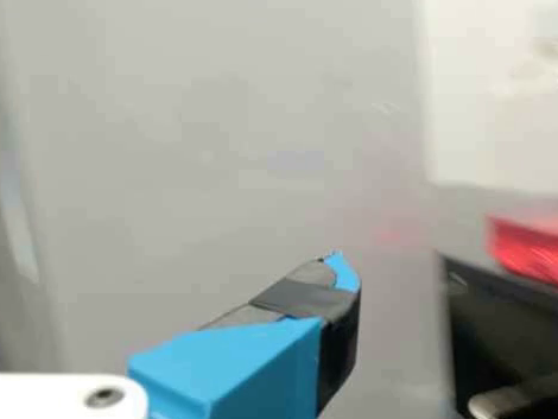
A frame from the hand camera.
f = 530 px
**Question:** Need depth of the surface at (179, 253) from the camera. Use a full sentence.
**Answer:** The camera sees the surface at (179, 253) at a depth of 258 mm.

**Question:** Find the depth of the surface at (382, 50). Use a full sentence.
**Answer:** The surface at (382, 50) lies at roughly 323 mm from the camera.

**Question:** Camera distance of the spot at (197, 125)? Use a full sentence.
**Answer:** The spot at (197, 125) has a depth from the camera of 258 mm.

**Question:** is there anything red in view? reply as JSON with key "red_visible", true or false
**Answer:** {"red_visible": true}

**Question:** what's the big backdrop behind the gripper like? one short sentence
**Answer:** It's a plain, smooth light-grey surface.

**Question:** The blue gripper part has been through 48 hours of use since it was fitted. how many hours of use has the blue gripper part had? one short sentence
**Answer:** The blue gripper part has had 48 hours of use.

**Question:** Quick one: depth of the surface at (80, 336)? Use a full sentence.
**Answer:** From the viewpoint of this photo, the surface at (80, 336) is 243 mm away.

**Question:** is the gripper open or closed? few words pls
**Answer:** Looks closed

